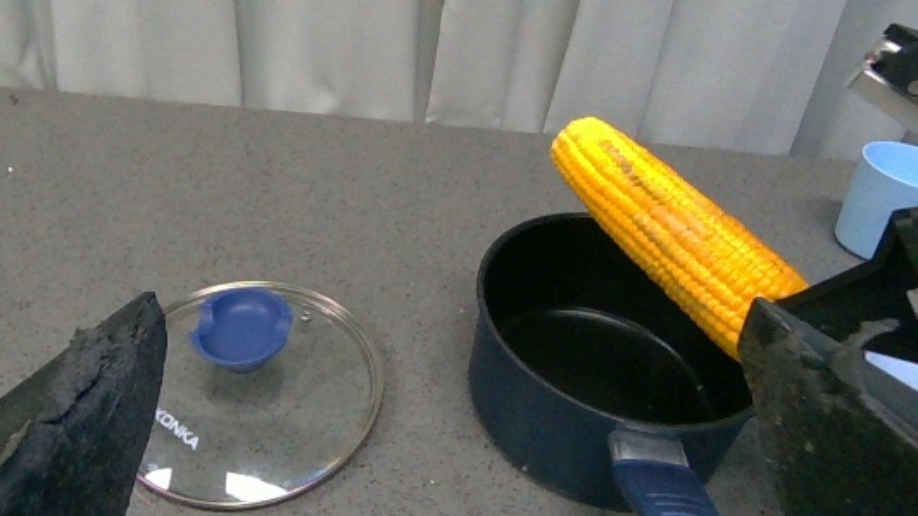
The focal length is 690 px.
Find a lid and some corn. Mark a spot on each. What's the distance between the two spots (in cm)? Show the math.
Lid: at (249, 432), depth ~ 40.2 cm
Corn: at (692, 249), depth ~ 31.4 cm
Difference across the image ~ 24.8 cm
Depth difference = 40.2 - 31.4 = 8.8 cm
Total distance = sqrt(difference across the image**2 + depth difference**2) = sqrt(24.8**2 + 8.8**2) = 26.3 cm
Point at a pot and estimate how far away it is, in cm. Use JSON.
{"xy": [601, 389], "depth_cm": 43.7}
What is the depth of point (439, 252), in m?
0.556
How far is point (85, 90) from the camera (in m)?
0.742
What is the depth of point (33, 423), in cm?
7.1
